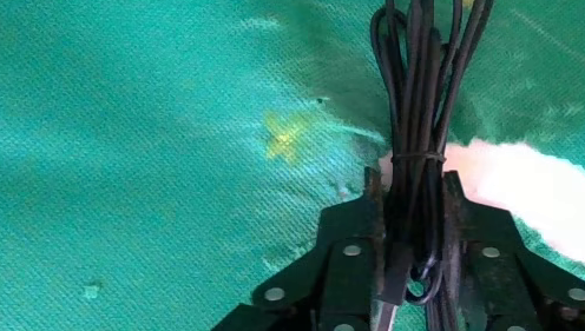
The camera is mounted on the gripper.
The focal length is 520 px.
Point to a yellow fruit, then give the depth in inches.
not in the image
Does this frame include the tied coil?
yes
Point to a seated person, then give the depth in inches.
not found
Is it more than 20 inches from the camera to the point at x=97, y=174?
no
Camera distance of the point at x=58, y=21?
approximately 6.9 inches
